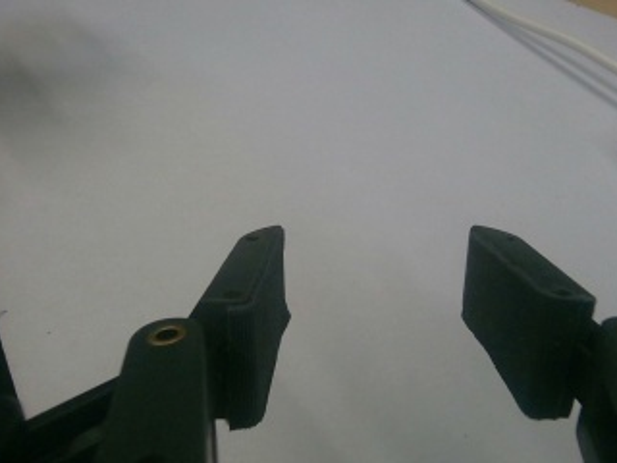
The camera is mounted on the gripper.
Tell me how far into the scene the point at (60, 373) sits, measured from the camera.
1) 37cm 2) 19cm 3) 74cm 4) 9cm
=> 2
Tell me how far into the scene the point at (265, 164) sits, measured from the camera.
1) 15cm 2) 26cm 3) 9cm 4) 46cm
=> 2
Tell me how far into the scene the point at (403, 74) sits, measured from the camera.
1) 32cm 2) 67cm
=> 1
Tell me how far into the scene the point at (311, 413) sits, measured from the camera.
1) 73cm 2) 45cm 3) 27cm 4) 17cm
=> 4
Tell me how far into the scene the point at (454, 53) sits, measured from the camera.
1) 33cm 2) 63cm 3) 121cm
=> 1
Tell me how far into the scene the point at (315, 301) sits, measured from the camera.
1) 20cm 2) 44cm
=> 1
What distance separates the point at (209, 217) from the camera?
1) 7cm 2) 13cm 3) 24cm
=> 3
In the actual world, the point at (454, 53) is how far from the point at (265, 164)?
1) 19cm 2) 13cm
=> 1
